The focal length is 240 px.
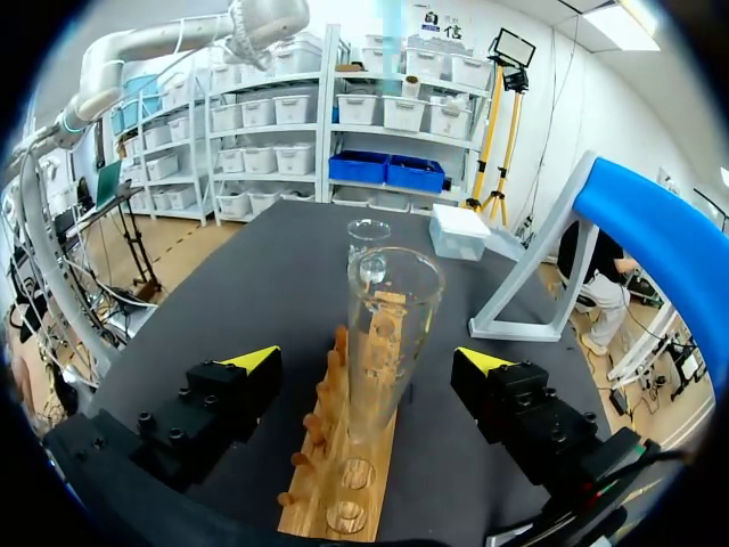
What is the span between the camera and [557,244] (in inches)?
82.67

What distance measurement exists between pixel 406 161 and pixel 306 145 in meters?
0.883

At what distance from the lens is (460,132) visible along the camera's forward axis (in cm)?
142.4

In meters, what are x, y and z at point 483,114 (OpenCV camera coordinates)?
(0.954, -1.272, 1.553)

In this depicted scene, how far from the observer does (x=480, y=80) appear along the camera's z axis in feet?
3.787

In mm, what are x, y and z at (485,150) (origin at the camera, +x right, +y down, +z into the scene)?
(786, -781, 1355)

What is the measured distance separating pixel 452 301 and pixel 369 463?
0.289 meters

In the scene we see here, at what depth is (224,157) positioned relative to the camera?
1.790 metres

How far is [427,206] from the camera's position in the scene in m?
2.092

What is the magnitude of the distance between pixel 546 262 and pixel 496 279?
7.840ft

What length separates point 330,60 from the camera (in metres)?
1.217

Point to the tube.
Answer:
(382, 343)

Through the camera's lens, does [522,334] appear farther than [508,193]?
No

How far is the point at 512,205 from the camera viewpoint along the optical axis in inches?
82.30

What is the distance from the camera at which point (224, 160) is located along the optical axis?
1.803 meters

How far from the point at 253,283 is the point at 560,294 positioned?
6.058 ft

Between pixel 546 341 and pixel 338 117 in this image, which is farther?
pixel 338 117

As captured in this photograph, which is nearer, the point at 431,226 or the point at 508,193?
the point at 431,226
